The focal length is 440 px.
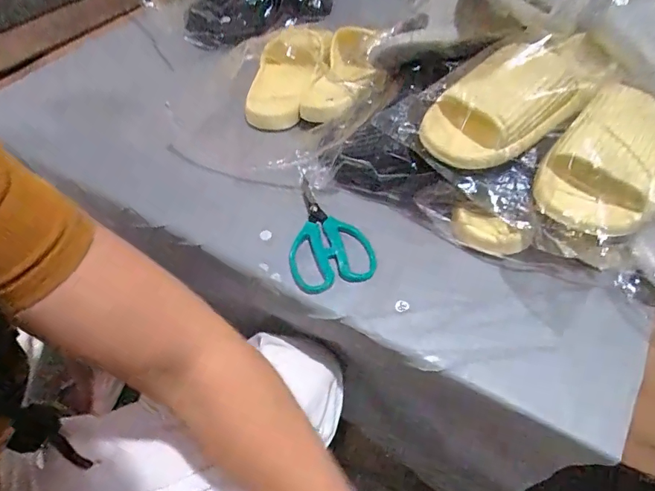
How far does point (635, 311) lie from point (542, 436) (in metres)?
0.152

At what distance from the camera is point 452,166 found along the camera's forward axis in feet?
1.360

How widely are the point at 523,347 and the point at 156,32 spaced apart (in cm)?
79.7

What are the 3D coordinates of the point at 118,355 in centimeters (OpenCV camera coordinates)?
(-13.9, 7.3, 29.2)

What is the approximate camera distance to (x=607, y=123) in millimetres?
401

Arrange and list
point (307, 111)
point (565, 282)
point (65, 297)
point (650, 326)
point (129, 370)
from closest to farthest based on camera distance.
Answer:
point (65, 297) → point (129, 370) → point (650, 326) → point (565, 282) → point (307, 111)

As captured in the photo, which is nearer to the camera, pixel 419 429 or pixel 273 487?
pixel 273 487

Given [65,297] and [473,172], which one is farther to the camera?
[473,172]

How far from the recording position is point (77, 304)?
27.4cm

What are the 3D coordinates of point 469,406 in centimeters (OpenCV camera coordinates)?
(15.1, 17.2, 46.8)

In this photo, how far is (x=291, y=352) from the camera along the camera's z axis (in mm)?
514

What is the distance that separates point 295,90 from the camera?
2.070 feet

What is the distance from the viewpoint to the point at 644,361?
1.250 ft

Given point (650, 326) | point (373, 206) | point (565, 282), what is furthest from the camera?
point (373, 206)

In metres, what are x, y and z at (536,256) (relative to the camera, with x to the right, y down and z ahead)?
(0.206, 0.011, 0.434)

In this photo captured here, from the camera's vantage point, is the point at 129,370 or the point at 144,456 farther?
the point at 144,456

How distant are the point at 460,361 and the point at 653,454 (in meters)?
0.156

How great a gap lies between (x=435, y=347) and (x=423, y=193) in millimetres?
160

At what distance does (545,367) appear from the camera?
379 millimetres

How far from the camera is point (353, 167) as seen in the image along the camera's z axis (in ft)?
1.601

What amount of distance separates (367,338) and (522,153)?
0.767 ft

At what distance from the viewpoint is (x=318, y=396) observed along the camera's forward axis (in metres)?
0.502
